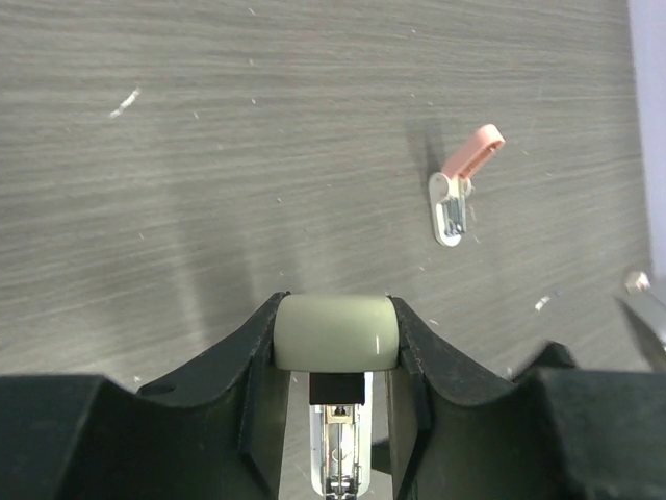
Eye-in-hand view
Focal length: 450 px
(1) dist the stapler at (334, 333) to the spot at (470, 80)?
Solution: Roughly 40.2 cm.
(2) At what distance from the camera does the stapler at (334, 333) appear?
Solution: Roughly 11.2 cm.
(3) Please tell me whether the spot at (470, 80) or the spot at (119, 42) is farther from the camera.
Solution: The spot at (470, 80).
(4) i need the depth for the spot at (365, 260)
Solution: Roughly 36.6 cm.
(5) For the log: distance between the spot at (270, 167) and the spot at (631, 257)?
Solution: Roughly 55.7 cm.
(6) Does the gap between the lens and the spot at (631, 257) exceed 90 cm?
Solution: No.
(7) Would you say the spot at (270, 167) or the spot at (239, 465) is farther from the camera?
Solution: The spot at (270, 167).
